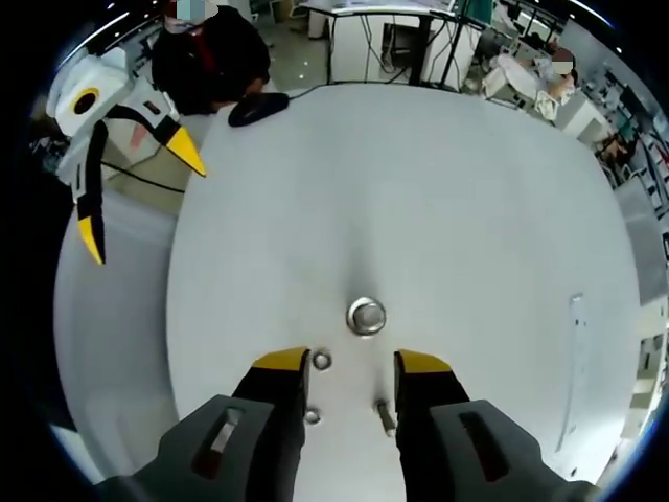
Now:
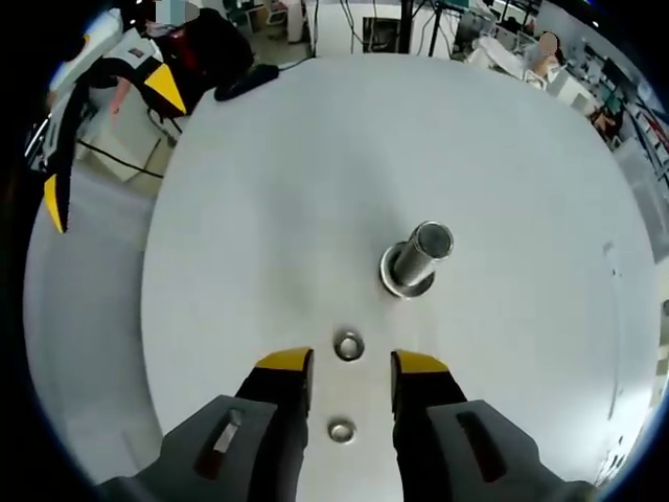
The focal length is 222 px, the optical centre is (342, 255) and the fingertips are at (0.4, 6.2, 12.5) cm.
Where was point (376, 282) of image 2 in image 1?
[346, 318]
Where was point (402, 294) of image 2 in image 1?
[360, 332]
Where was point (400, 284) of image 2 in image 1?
[360, 327]
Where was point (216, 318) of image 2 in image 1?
[230, 328]
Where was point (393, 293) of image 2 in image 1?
[354, 330]
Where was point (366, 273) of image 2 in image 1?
[341, 307]
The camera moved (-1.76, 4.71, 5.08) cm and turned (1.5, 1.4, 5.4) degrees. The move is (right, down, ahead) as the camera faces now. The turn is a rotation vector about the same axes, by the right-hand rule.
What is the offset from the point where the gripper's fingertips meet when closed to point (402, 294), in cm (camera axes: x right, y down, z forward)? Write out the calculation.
In image 1: (360, 332)
Lens distortion: too large to triangulate
Depth by eye ~ 13.1 cm
Right of the camera ~ 3.7 cm
Down from the camera ~ 2.4 cm
Offset = (right, down, depth) - fingertips = (3.7, 2.4, 13.1) - (0.4, 6.2, 12.5) = (3.3, -3.8, 0.6) cm
Would the fingertips close on that exact spot? no
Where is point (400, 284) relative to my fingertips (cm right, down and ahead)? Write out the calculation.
In image 1: (360, 327)
Lens distortion: small
With the camera's turn undone = (360, 327) rotated by (-1.5, -1.4, -5.4) degrees = (362, 332)
Disparity in y = 332 - 284 = 48 px
Pixels from centre = 332 - 255 = 77 px
Depth = (focal length * move down - pixels from centre * move ahead) / disparity = (222 * 4.71 - 77 * 5.08) / 48 = (1045.62 - 391.16) / 48 = 654.46 / 48 = 13.6 cm
Right of the camera ~ 3.7 cm
Down from the camera ~ 1.9 cm
Offset = (right, down, depth) - fingertips = (3.7, 1.9, 13.6) - (0.4, 6.2, 12.5) = (3.3, -4.3, 1.1) cm
Would the fingertips close on that exact spot? no
